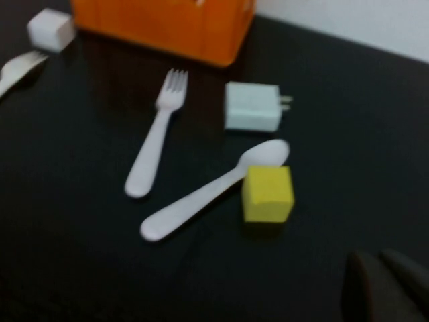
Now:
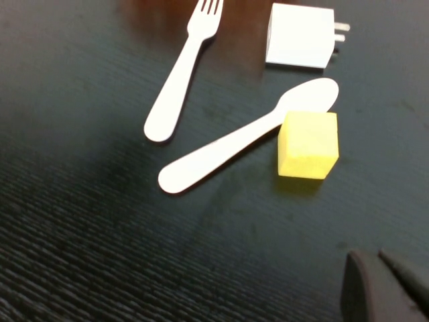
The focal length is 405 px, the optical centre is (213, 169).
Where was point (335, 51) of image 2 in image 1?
[282, 118]
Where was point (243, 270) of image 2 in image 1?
[221, 306]
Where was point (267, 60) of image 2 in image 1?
[226, 127]
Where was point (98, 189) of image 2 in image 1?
[85, 243]
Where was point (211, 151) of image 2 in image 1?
[185, 203]
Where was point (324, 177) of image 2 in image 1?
[284, 220]
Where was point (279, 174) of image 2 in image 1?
[246, 220]
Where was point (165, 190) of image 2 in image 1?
[147, 240]
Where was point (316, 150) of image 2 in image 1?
[274, 196]
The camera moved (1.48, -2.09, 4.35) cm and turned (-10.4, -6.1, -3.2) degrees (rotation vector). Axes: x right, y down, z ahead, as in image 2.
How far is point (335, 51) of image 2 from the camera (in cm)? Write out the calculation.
Same point in image 1: (282, 118)
Lens distortion: small
Without the rotation = (282, 118) rotated by (10.4, 6.1, 3.2) degrees = (336, 44)
Disparity in y = 44 - 51 = -7 px, too small to triangulate
Estimated depth: about 36.2 cm
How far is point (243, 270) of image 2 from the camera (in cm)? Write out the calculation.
Same point in image 1: (221, 306)
Lens distortion: small
Without the rotation = (221, 306) rotated by (10.4, 6.1, 3.2) degrees = (258, 230)
Disparity in y = 230 - 270 = -40 px
Pixels from centre = 230 - 169 = 61 px
Depth = (focal length * move down - pixels from centre * move ahead) / disparity = (405 * (-2.09) - 61 * 4.35) / (-40) = (-846.45 - 265.35) / (-40) = -1111.8 / (-40) = 27.8 cm
